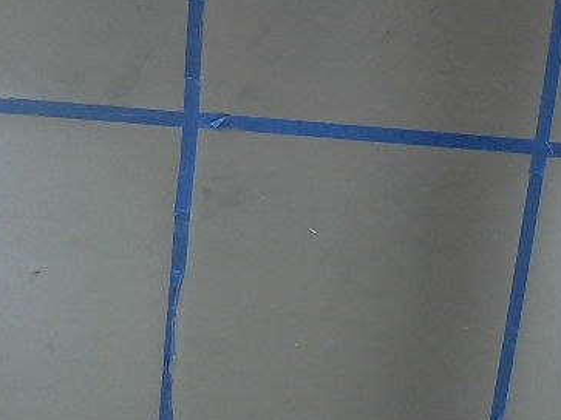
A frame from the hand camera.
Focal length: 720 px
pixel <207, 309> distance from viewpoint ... 48.7 centimeters
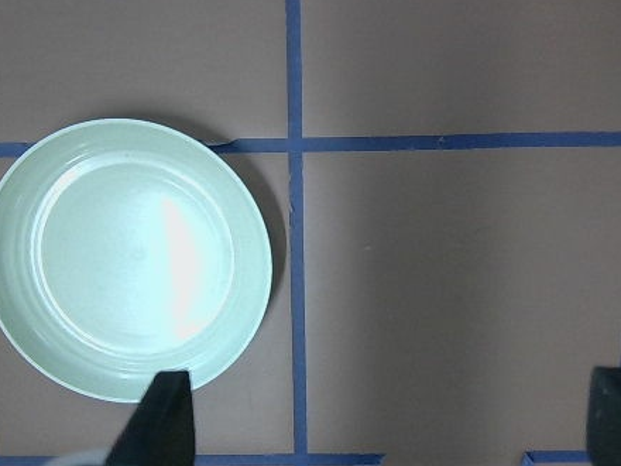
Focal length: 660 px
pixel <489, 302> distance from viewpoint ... 46.7 centimeters
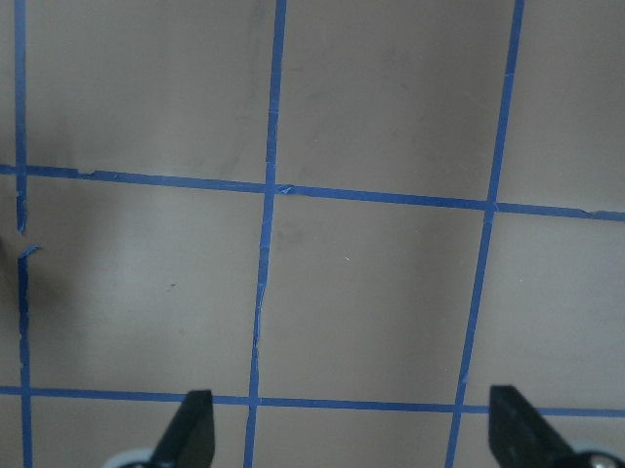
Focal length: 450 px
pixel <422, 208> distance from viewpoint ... 47.9 centimeters
